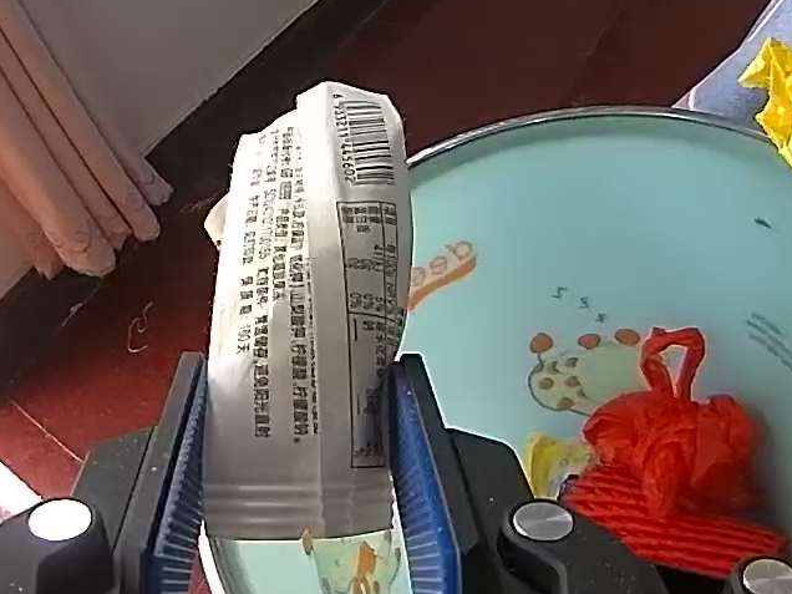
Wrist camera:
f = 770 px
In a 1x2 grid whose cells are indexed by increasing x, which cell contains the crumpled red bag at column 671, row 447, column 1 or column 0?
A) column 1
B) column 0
A)

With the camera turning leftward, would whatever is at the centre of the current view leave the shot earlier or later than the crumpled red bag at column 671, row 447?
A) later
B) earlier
A)

